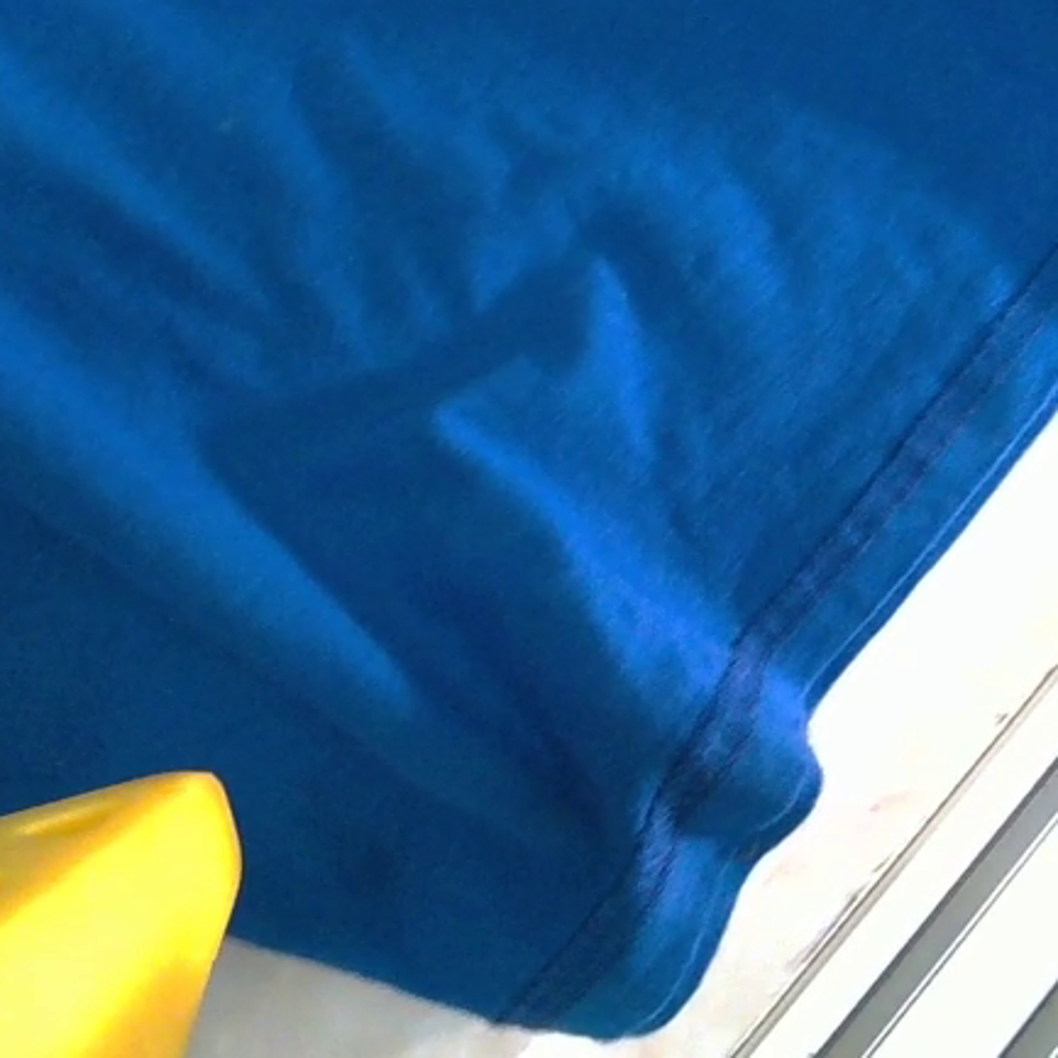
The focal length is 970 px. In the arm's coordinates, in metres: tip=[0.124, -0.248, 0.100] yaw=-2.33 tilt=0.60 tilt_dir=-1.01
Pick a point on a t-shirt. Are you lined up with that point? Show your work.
T-shirt: pixel (477, 318)
Spot straight below the gripper: (603, 733)
Error right in the picture: about -0.024 m
Error up in the picture: about 0.075 m
Picture right, in the arm's axes = (cos(yaw), sin(yaw)) = (cos(-2.33), sin(-2.33)) = (-0.688, -0.725)
Picture up, in the arm's axes = (-sin(yaw), cos(yaw)) = (0.725, -0.688)
Move = error right * picture right + error up * picture up = -0.024 * (-0.688, -0.725) + 0.075 * (0.725, -0.688) = (0.071, -0.034) m
New position = tip + move = (0.124, -0.248) + (0.071, -0.034) = (0.195, -0.282) m
Length of the move = sqrt(0.071^2 + (-0.034)^2) = 0.079 m
Lined up (within 0.02 m)? 0.079 >= 0.02, so no
